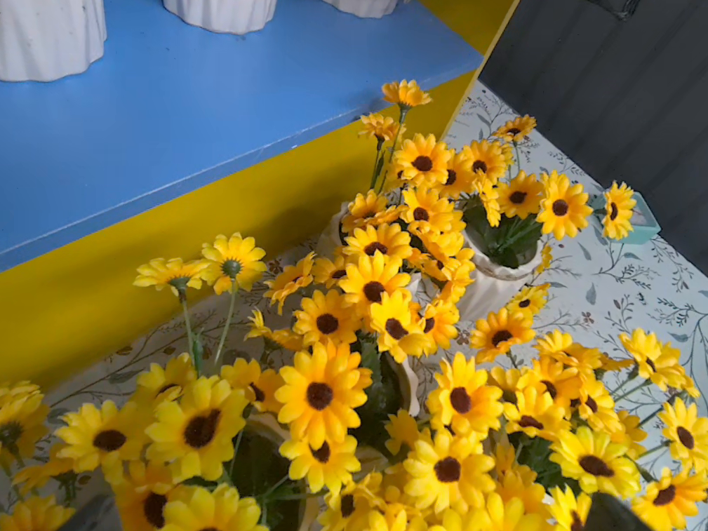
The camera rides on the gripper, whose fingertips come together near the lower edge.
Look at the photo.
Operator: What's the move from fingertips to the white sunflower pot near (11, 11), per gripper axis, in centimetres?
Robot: 16.9 centimeters to the left, 8.1 centimeters up and 19.7 centimeters forward, gripper frame.
